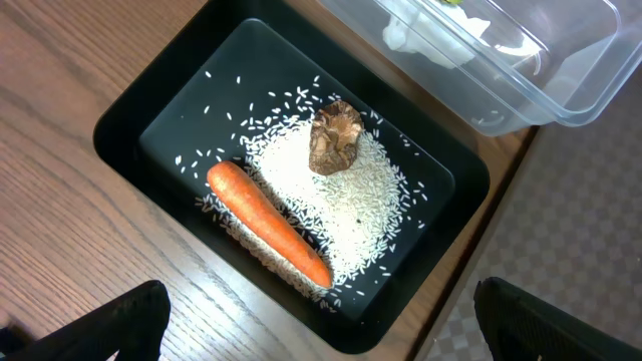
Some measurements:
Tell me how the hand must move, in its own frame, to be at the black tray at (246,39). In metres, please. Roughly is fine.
It needs 0.07 m to the left, 0.06 m up and 0.25 m forward.
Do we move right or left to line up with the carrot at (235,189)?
Going by the photo, left.
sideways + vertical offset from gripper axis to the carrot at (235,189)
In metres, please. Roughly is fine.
Aligning the claw with the carrot at (235,189) in the gripper's own frame takes 0.07 m to the left and 0.04 m down.
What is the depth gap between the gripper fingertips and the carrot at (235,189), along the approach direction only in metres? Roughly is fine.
0.15 m more.
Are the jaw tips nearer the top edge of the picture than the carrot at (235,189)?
No.
